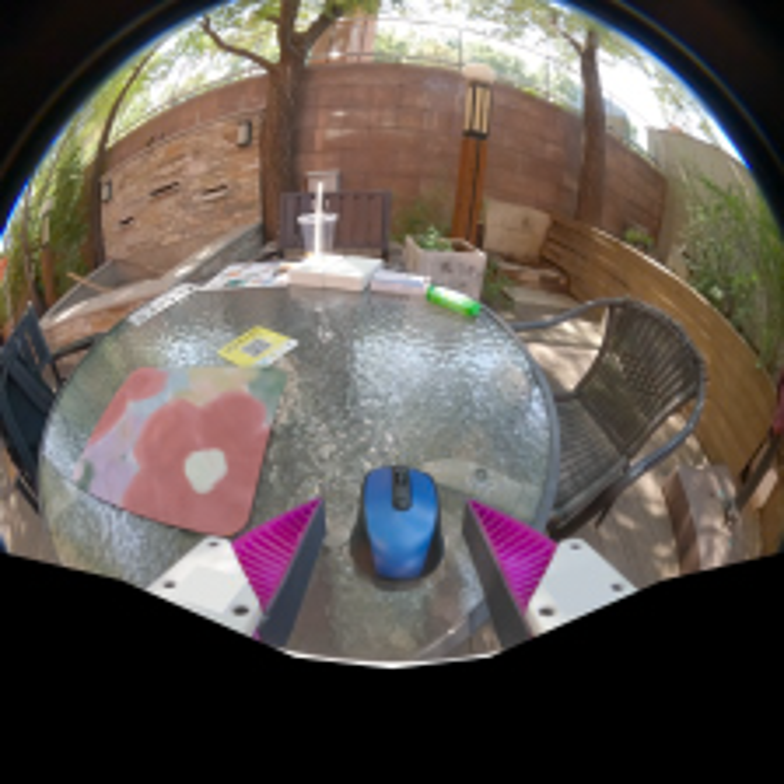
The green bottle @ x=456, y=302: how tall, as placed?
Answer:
0.020 m.
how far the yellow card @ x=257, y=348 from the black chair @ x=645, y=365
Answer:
0.941 m.
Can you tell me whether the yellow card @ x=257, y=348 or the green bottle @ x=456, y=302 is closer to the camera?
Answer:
The yellow card.
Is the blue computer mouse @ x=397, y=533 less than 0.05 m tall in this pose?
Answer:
Yes.
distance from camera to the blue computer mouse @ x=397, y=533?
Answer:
0.175 m.
